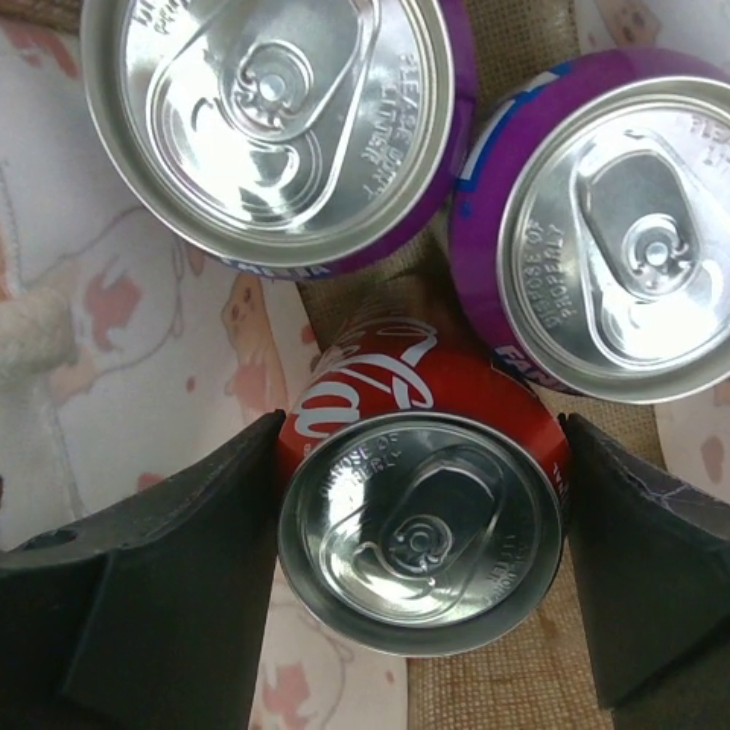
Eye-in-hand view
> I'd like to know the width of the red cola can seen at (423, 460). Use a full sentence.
A grasp on the red cola can seen at (423, 460) requires a jaw opening of about 60 mm.
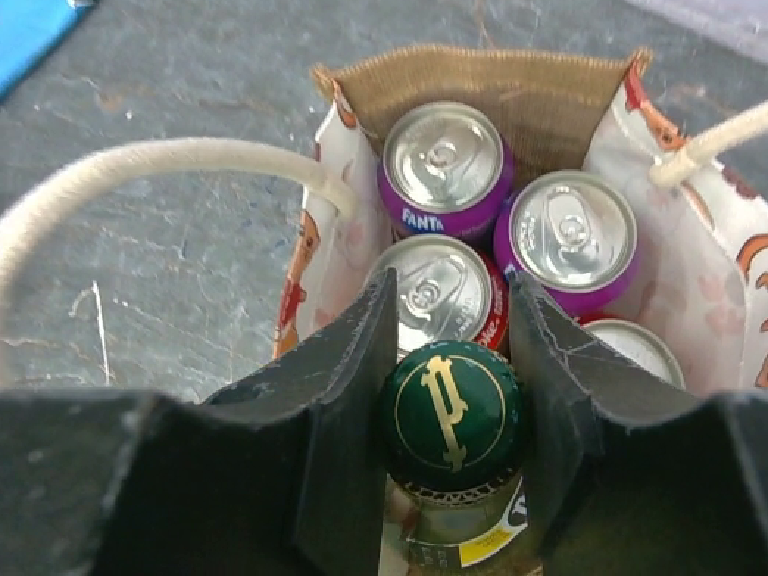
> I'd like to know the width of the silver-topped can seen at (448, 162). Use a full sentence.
A grasp on the silver-topped can seen at (448, 162) requires a jaw opening of about 60 mm.
